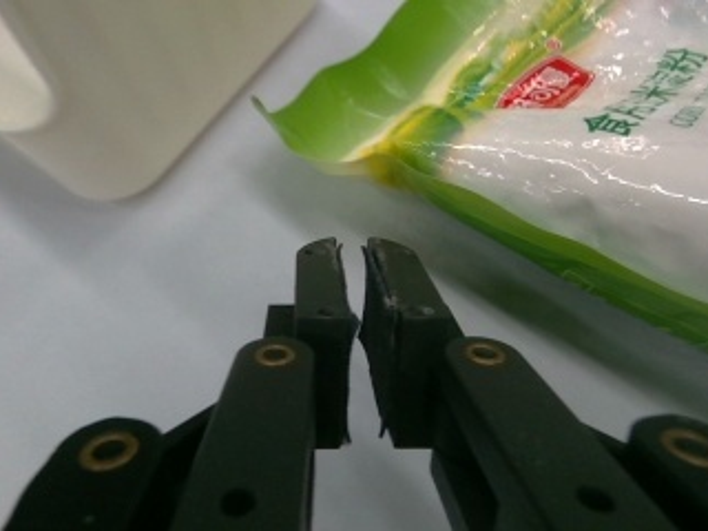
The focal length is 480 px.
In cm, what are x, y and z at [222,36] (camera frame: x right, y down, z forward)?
(-4.3, -7.5, 15.4)

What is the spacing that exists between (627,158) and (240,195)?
114 mm

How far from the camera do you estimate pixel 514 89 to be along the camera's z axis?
158 millimetres

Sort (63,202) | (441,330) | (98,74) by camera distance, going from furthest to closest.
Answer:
(63,202), (98,74), (441,330)

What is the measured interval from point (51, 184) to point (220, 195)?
0.070 metres

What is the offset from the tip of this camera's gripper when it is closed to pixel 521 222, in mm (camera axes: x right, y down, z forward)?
(37, -16, 2)

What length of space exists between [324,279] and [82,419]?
0.096m

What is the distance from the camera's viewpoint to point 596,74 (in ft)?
0.530

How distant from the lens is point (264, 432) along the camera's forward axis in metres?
0.056

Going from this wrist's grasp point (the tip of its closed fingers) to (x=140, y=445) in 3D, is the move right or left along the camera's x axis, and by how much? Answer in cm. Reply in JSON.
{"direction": "left", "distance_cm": 2.7}

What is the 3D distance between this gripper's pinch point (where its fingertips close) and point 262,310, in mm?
44

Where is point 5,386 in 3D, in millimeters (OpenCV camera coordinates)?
(-108, 38, 142)

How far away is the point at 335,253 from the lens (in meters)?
0.099

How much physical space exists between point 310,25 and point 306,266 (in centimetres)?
14.5

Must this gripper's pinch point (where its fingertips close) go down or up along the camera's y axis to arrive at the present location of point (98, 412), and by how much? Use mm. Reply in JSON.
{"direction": "down", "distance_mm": 36}

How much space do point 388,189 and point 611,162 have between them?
0.067 m

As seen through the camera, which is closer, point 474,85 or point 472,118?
point 472,118

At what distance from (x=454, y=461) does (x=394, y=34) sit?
0.153m

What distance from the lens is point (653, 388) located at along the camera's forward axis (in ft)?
0.410

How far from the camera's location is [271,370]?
67mm

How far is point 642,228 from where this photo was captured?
10.5cm

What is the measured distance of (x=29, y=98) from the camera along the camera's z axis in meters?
0.193

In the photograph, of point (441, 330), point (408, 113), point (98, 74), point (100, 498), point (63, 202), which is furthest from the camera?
point (63, 202)

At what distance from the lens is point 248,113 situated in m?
0.180

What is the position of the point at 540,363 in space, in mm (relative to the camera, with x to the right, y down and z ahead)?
(49, 26, 130)

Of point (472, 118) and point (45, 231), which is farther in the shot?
point (45, 231)

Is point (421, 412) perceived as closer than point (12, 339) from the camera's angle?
Yes
